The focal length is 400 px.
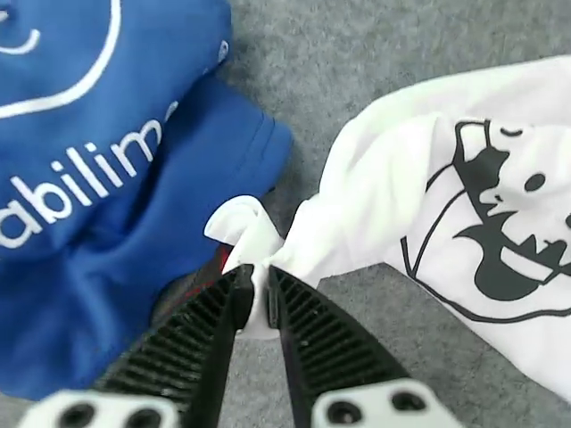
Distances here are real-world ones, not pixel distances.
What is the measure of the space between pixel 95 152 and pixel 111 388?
3.30 inches

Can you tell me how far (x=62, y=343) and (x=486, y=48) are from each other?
0.24 meters

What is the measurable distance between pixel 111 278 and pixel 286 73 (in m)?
0.14

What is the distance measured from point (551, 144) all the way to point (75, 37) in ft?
0.68

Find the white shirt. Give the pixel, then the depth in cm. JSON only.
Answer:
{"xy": [446, 170], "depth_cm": 19.7}

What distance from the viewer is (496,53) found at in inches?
8.53

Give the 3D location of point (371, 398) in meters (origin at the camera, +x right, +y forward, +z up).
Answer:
(0.017, 0.075, -0.034)

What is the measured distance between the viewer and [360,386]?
0.263 ft

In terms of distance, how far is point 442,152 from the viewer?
0.19 metres

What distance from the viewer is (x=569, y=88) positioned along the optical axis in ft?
0.63

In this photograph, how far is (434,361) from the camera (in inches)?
9.82

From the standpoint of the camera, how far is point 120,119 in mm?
141

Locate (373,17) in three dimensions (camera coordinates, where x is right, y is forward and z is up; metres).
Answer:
(0.051, 0.212, 0.100)

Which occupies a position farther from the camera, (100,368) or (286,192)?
(286,192)

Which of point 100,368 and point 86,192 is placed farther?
point 100,368

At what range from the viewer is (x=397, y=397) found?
0.249ft

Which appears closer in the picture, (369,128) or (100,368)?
(100,368)

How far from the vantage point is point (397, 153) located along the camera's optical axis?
0.18 metres

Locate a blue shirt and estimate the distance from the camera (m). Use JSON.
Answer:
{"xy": [99, 160], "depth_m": 0.138}
